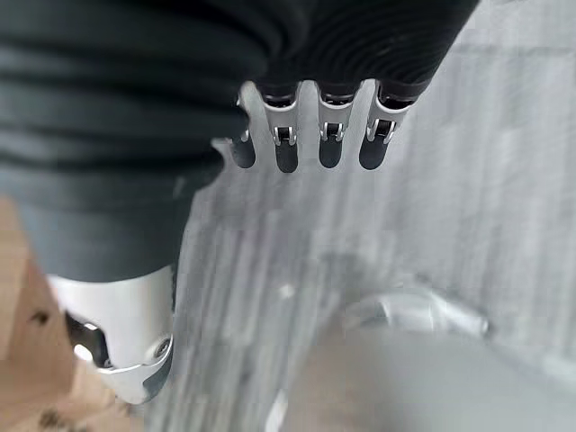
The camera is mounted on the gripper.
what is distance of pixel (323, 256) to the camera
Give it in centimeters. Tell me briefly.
Looking through the camera, pixel (323, 256) is about 62.8 centimeters away.
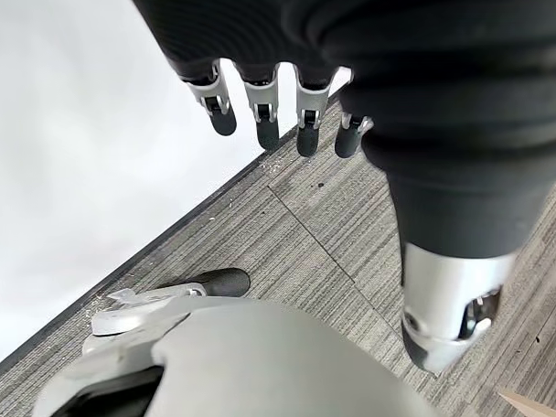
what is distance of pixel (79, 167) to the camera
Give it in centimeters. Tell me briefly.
Looking through the camera, pixel (79, 167) is about 35.5 centimeters away.
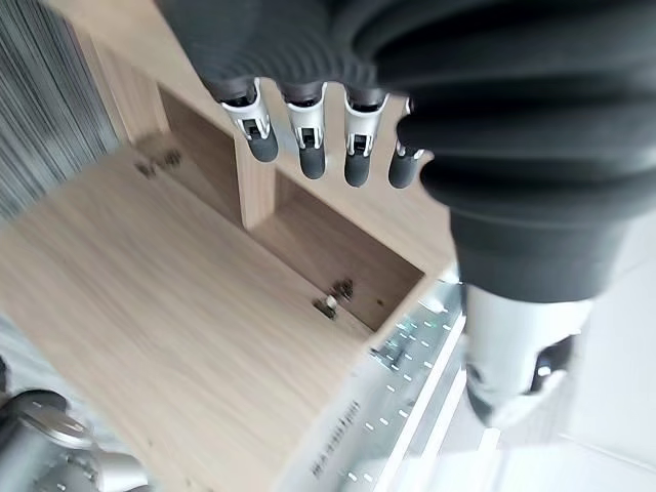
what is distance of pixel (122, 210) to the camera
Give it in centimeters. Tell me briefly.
Looking through the camera, pixel (122, 210) is about 71.2 centimeters away.
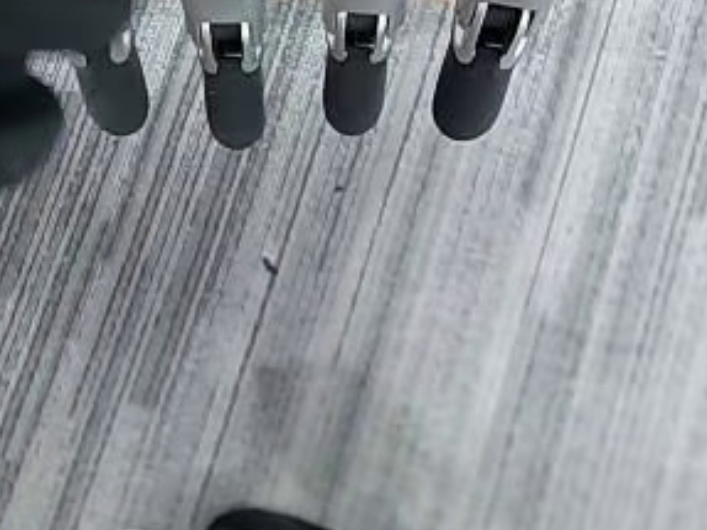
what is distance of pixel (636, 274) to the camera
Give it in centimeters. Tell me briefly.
Looking through the camera, pixel (636, 274) is about 57.1 centimeters away.
